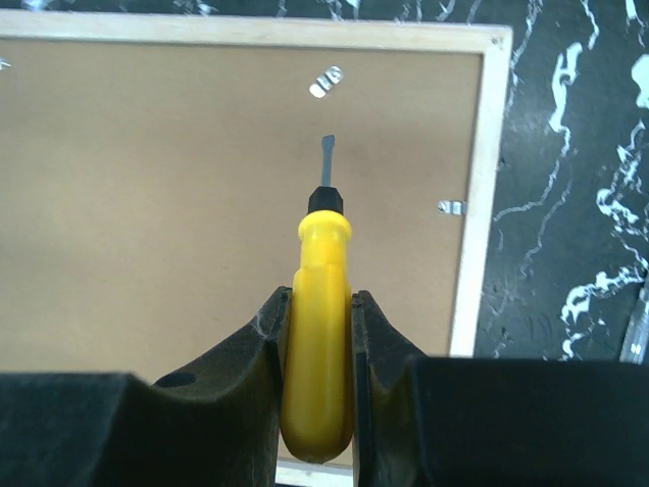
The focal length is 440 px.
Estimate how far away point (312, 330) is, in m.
0.12
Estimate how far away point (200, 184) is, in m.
0.30
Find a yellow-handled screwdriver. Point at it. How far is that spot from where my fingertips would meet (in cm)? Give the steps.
Where the fingertips would meet: pixel (323, 299), depth ≈ 14.9 cm
Yellow-handled screwdriver: pixel (317, 380), depth ≈ 11.3 cm
Ahead = object depth - fingertip depth = 11.3 - 14.9 = -3.6 cm
Right of the fingertips ≈ 0.1 cm
Down from the fingertips ≈ 1.6 cm
Straight-line distance = sqrt(ahead^2 + right^2 + down^2) = sqrt((-3.6)^2 + 0.1^2 + 1.6^2) = 3.9 cm
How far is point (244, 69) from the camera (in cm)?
28.3
